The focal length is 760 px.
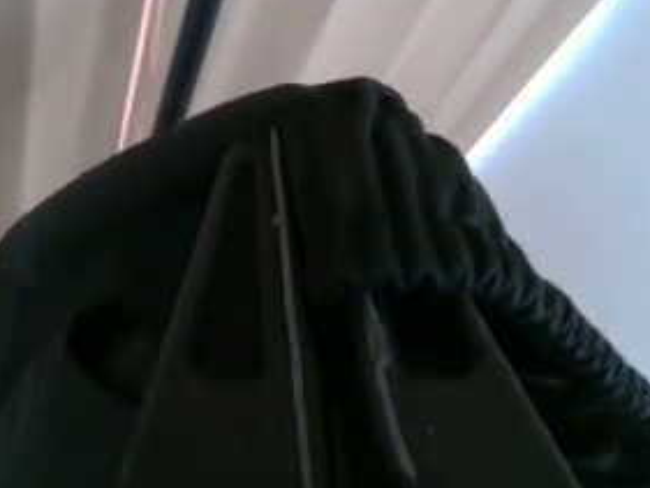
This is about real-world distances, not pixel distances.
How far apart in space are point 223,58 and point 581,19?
2.439 feet

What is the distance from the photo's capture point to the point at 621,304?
5.017ft

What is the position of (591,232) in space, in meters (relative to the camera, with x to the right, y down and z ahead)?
(0.511, -0.026, 1.533)

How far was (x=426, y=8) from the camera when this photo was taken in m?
1.088

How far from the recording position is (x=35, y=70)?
0.795 m

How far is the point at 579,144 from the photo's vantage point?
1495 mm

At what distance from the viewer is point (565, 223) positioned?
1579mm

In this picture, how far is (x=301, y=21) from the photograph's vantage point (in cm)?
95.8

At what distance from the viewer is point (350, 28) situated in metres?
1.019

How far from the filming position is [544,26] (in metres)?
1.364

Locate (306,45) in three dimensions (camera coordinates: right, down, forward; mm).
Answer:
(-25, -265, 995)

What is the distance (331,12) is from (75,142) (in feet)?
1.230

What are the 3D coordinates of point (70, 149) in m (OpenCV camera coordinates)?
(-0.337, -0.125, 0.971)

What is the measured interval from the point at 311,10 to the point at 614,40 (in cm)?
68.3

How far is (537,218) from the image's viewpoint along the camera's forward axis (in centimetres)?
163.1
